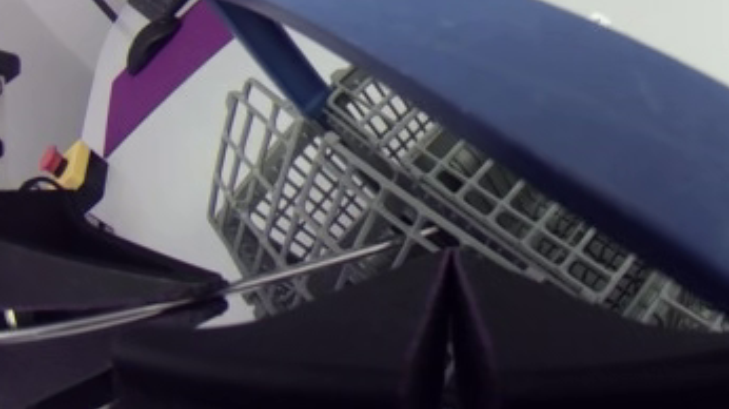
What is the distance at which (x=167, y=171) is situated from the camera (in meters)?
0.510

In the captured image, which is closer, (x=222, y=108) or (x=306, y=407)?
(x=306, y=407)

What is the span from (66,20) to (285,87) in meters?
2.803

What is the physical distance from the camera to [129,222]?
19.88 inches

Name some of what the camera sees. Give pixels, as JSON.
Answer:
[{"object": "blue handle", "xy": [603, 95]}]

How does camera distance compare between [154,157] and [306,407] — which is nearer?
[306,407]

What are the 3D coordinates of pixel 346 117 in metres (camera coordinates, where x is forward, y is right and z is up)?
(0.179, -0.007, 0.033)

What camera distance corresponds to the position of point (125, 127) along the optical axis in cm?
64.0

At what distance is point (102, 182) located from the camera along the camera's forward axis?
0.584 metres

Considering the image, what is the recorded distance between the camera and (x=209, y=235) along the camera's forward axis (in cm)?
41.4

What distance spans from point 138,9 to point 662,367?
1.197 metres

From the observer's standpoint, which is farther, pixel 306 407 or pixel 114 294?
pixel 114 294

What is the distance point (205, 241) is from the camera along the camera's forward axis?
0.414 m

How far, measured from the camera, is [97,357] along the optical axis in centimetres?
9.0

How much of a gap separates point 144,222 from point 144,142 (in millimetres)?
146

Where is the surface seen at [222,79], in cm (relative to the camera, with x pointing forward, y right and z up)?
(55.0, -17.6, 14.5)

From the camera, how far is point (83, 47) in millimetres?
2342

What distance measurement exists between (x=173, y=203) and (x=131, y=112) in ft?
0.895
